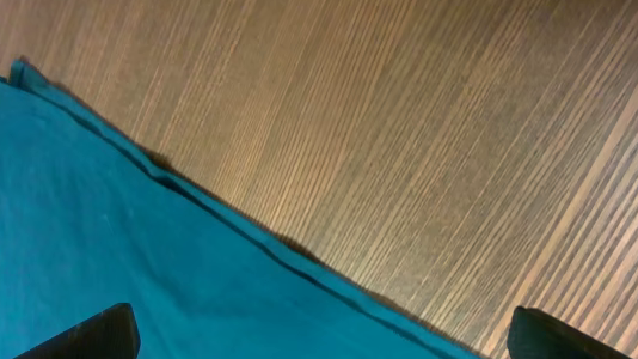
Q: What is the depth value of the spot at pixel (93, 239)? Reply in plain English.
A: Close to 31.2 cm.
Q: depth of the spot at pixel (447, 120)
Reply in plain English.
A: It's about 21.5 cm away.
Q: The spot at pixel (55, 333) is further than the spot at pixel (515, 257) by how much? Reply in plain English.
A: That's about 12.5 cm.
